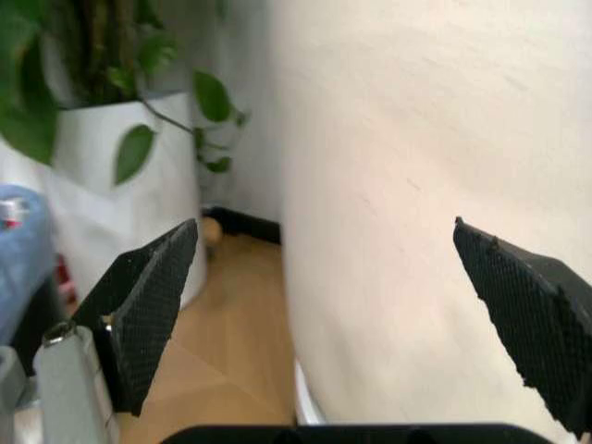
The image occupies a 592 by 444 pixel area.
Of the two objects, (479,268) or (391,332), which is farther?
(391,332)

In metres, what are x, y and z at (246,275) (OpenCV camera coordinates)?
(-0.143, 0.119, 0.933)

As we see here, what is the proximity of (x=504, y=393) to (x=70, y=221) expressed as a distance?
0.823 m

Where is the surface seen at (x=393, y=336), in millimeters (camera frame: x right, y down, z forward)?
(88, 73, 259)

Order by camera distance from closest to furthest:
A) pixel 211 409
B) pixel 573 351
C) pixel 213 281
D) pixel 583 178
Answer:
pixel 573 351
pixel 583 178
pixel 211 409
pixel 213 281

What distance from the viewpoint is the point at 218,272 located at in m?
0.957

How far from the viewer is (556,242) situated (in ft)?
0.662

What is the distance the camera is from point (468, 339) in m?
0.233

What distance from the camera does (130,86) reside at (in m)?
0.615

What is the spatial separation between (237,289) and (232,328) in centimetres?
13.8

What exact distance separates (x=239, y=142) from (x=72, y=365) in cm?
100.7

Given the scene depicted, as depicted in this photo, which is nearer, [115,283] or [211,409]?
[115,283]

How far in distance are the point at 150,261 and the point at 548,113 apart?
22.6 cm

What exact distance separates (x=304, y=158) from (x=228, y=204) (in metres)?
0.888

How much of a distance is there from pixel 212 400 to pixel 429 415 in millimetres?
452

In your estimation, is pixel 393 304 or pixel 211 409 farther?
pixel 211 409

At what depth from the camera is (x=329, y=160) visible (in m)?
0.257

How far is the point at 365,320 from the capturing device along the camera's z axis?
0.271 m

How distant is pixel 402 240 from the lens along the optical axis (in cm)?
23.2

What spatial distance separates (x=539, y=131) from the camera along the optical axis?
0.603 feet

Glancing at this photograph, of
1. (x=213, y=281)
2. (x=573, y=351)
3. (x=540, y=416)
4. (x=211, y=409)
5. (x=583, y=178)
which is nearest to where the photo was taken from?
(x=573, y=351)

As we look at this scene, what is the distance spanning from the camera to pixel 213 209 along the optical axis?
3.848 ft

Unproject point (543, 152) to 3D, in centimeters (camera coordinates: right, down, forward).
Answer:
(15.9, -3.4, 18.7)
